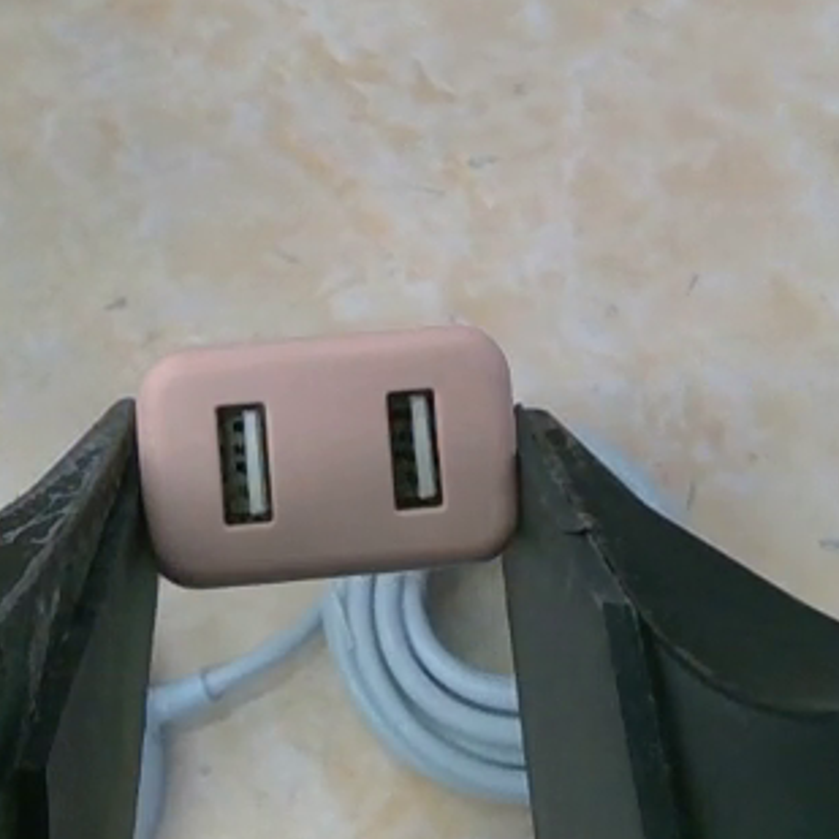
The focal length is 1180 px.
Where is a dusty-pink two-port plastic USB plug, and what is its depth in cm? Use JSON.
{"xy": [321, 443], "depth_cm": 12.2}
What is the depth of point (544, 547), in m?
0.113
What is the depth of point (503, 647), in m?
0.351
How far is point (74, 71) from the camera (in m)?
0.488
